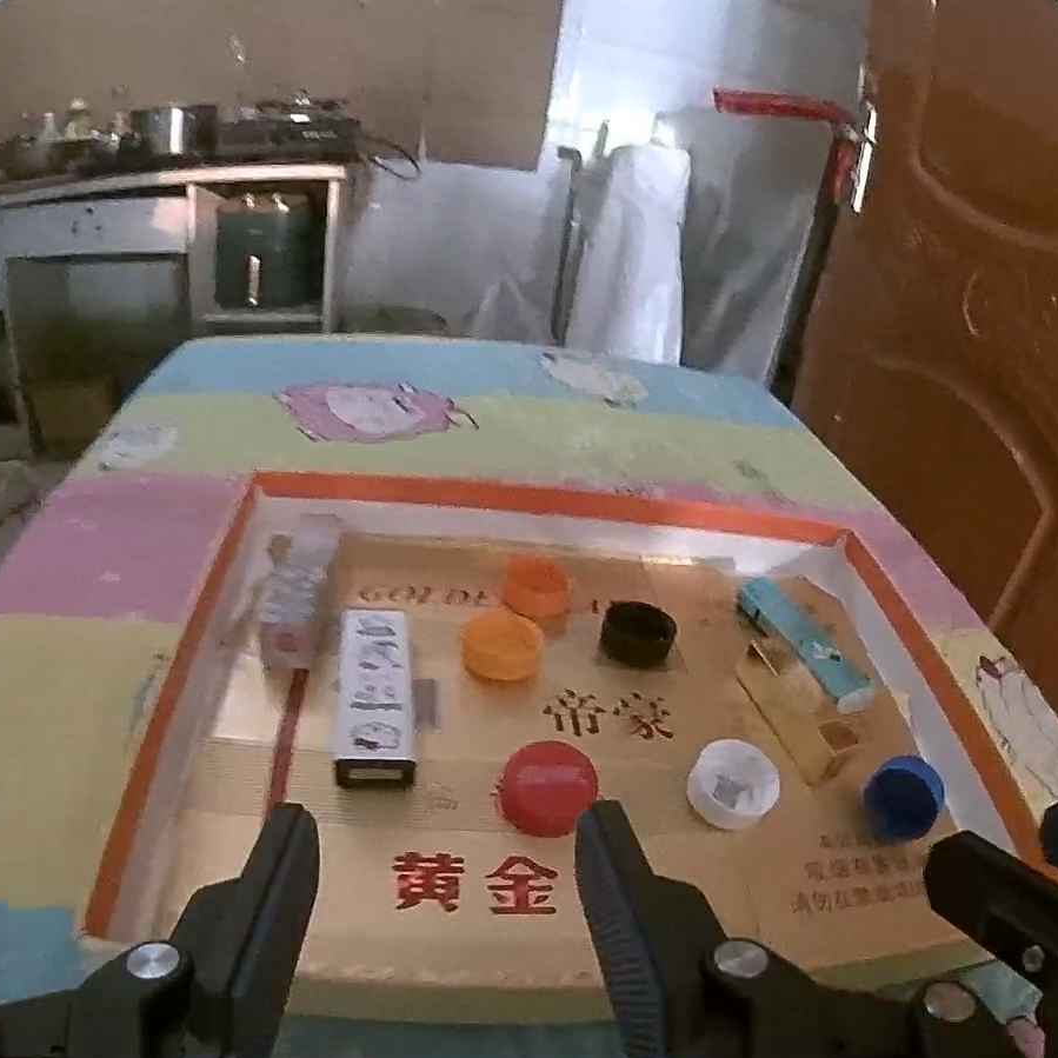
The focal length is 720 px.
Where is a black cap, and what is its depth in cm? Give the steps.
Pixel: (638, 633)
Opposite edges: (600, 626), (675, 644)
Apparent span = √((675 - 600)² + (644 - 626)²) = 77 px
True span ≈ 3.1 cm
Distance = focal length × true span / apparent span = 720 × 3.1 / 77 = 29.0 cm
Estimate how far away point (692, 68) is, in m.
1.538
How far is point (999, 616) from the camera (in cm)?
59.8
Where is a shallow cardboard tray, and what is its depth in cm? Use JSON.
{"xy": [173, 707], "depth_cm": 21.4}
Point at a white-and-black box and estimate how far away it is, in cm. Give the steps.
Pixel: (379, 713)
Opposite edges: (337, 698), (414, 699)
Apparent span = √((414 - 337)² + (699 - 698)²) = 77 px
True span ≈ 2.5 cm
Distance = focal length × true span / apparent span = 720 × 2.5 / 77 = 23.4 cm
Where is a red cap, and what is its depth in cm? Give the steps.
Pixel: (550, 784)
Opposite edges: (514, 829), (576, 747)
Apparent span = √((576 - 514)² + (829 - 747)²) = 103 px
True span ≈ 3.2 cm
Distance = focal length × true span / apparent span = 720 × 3.2 / 103 = 22.4 cm
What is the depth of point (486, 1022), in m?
0.167
